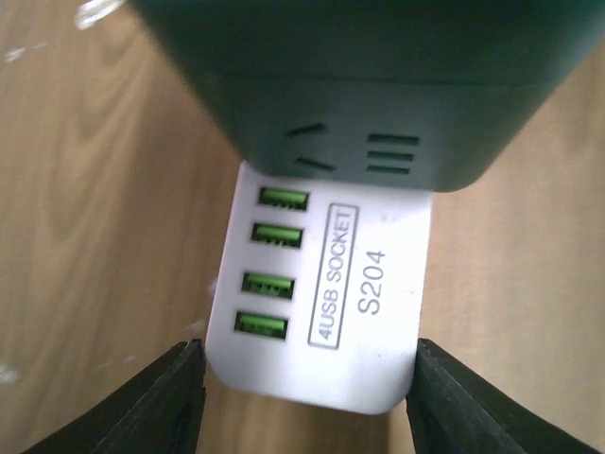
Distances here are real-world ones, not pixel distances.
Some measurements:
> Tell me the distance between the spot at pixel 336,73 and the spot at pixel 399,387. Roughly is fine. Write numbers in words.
Seven centimetres.
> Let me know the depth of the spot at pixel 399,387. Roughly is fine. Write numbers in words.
Nine centimetres.
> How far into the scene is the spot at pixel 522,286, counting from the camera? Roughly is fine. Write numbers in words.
Eleven centimetres.
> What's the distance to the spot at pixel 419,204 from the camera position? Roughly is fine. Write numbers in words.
Nine centimetres.
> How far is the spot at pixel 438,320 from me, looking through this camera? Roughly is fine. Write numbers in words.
Eleven centimetres.
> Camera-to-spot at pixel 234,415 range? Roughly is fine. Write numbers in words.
Eleven centimetres.
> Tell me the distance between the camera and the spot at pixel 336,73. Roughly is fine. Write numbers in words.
Five centimetres.
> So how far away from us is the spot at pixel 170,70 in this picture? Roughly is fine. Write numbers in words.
Fourteen centimetres.
